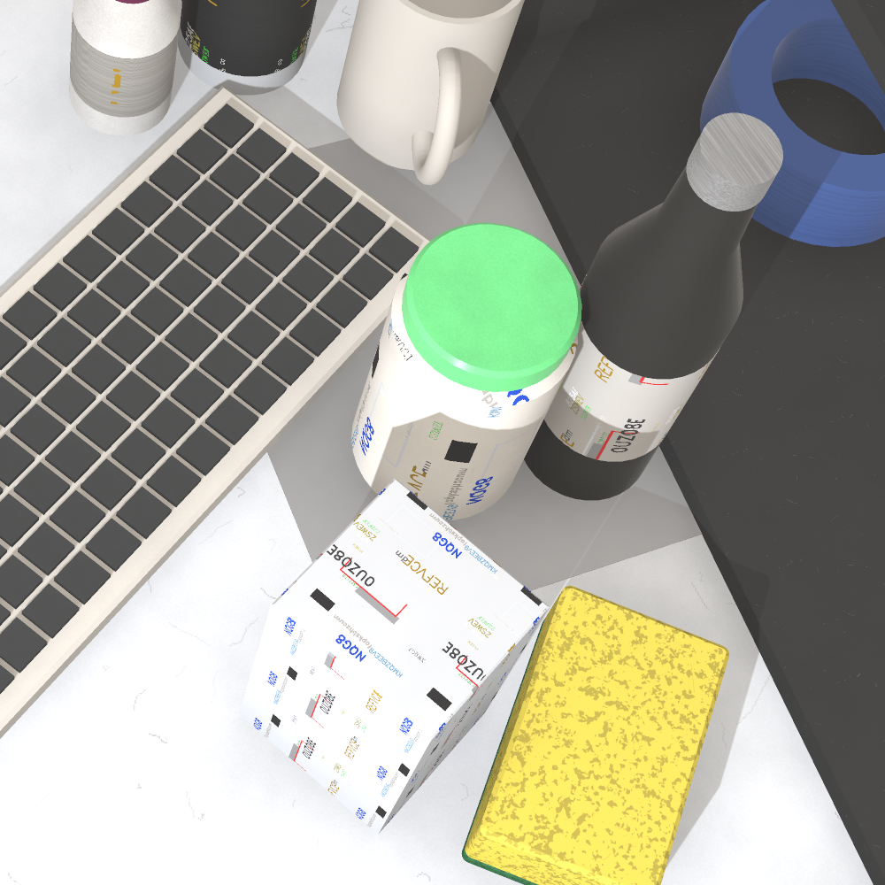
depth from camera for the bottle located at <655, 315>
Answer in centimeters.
80.2 cm

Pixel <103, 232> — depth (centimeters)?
93.0 cm

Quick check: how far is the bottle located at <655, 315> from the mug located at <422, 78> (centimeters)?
19.1 cm

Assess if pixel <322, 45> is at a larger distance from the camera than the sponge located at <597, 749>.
yep

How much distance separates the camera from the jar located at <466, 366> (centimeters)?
79.9 cm

